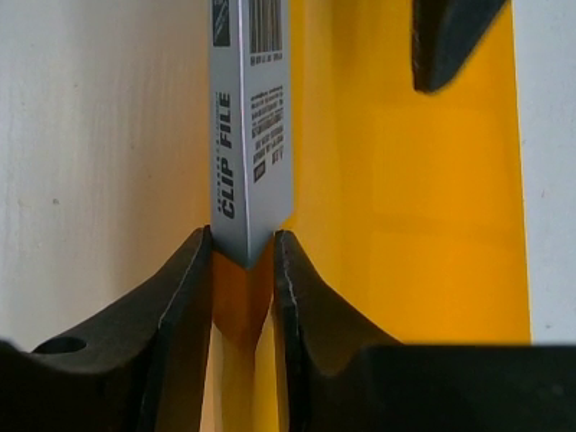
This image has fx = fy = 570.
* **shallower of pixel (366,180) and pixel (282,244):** pixel (282,244)
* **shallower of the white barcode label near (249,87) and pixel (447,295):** white barcode label near (249,87)
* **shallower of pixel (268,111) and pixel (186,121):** pixel (268,111)
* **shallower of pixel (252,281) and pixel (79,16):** pixel (252,281)
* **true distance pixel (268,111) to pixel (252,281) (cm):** 4.1
